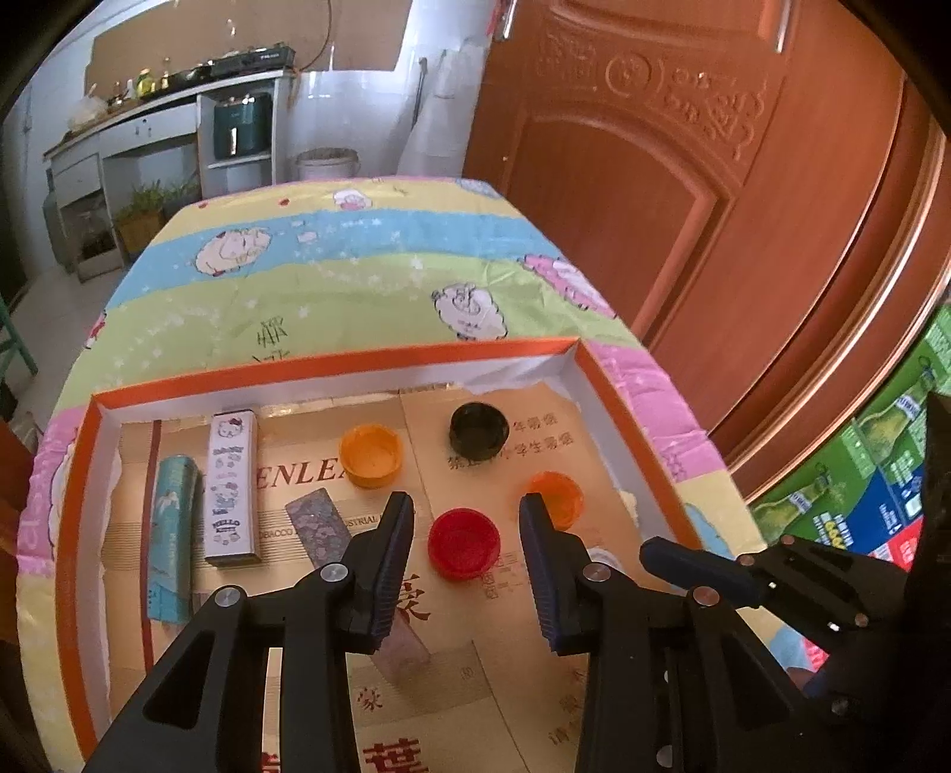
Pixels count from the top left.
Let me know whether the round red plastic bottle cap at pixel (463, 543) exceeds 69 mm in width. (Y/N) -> N
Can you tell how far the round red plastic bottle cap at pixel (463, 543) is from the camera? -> about 149 mm
